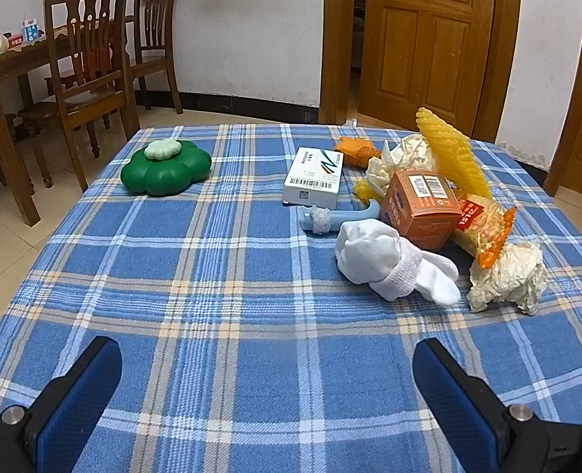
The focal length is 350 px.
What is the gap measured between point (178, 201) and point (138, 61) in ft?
7.516

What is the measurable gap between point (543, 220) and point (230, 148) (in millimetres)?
387

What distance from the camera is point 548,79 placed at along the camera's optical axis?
1.220 meters

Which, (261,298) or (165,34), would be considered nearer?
(261,298)

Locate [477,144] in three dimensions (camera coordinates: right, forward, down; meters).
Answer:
(0.291, 0.472, -0.142)

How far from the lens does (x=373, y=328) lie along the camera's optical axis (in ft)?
0.692

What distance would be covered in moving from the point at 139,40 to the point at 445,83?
1.998 meters

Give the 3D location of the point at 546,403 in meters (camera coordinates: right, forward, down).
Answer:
(0.166, 0.158, 0.105)

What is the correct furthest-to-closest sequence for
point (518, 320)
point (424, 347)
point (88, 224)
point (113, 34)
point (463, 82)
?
point (463, 82) > point (113, 34) > point (88, 224) > point (518, 320) > point (424, 347)

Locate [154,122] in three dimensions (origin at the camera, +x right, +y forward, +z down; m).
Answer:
(-0.885, 2.073, -0.757)

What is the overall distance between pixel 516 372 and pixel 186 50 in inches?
92.50

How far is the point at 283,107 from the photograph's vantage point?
6.474 ft

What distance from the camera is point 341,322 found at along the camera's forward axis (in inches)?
8.49

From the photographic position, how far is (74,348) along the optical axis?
0.185 m

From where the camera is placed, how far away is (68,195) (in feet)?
4.567

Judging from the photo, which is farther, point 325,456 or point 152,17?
point 152,17

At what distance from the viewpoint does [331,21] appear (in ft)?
5.093

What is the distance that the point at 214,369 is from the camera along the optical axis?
0.608 ft

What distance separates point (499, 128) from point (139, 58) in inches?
90.37

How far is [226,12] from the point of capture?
1.712m

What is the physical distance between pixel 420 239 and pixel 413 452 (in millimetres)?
153

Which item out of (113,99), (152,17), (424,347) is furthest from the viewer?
(152,17)

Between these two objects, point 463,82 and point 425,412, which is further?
point 463,82
